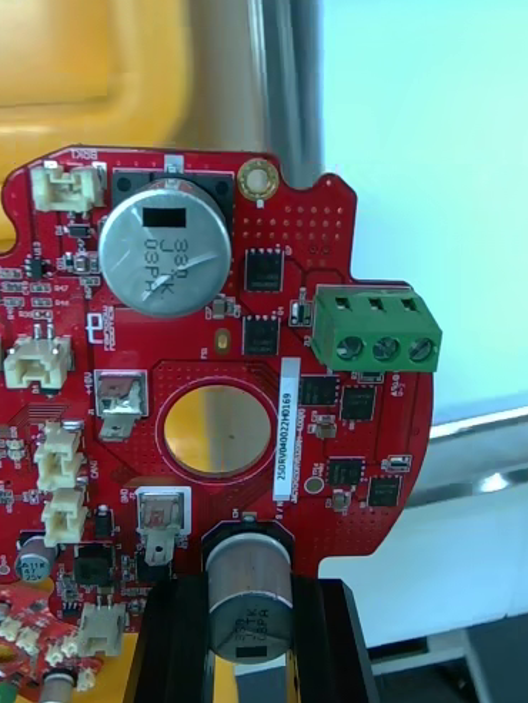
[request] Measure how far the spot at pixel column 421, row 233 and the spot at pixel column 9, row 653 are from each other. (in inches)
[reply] about 11.4in
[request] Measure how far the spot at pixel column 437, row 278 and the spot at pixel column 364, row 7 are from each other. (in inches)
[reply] about 4.5in
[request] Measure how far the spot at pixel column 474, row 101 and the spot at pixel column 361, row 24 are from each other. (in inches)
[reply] about 2.2in
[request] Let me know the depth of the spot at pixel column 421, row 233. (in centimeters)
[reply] about 24.2cm
